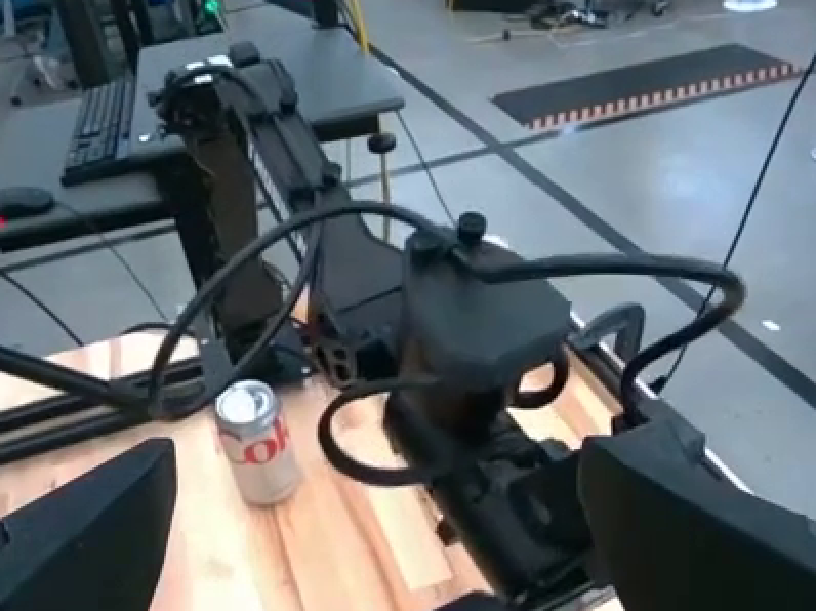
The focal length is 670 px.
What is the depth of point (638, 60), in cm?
378.6
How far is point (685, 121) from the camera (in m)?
3.13
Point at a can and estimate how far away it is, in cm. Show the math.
Pixel: (249, 406)
Edges: (226, 451), (288, 432)
Size in the image = sqrt((288 - 226)^2 + (451 - 432)^2) = 65 px
True size ≈ 6.1 cm
Depth = focal length * true size / size in the image = 670 * 6.1 / 65 = 62.9 cm
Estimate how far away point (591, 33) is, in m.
4.23
